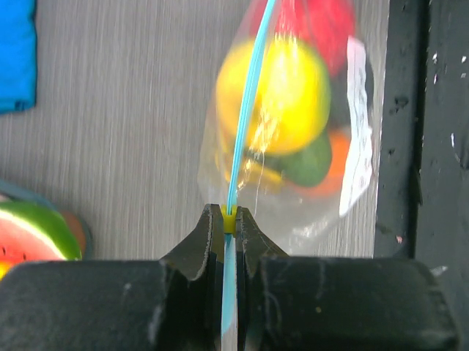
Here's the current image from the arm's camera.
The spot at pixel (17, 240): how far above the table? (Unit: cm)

11.4

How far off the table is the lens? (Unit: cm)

34.3

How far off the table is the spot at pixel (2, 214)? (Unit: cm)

12.1

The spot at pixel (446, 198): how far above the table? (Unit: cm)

0.0

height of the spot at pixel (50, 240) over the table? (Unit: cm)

11.2

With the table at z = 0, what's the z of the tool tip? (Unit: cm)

19.5

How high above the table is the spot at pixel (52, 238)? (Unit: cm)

11.1

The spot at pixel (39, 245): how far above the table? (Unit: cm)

11.3

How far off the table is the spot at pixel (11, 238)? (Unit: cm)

11.4

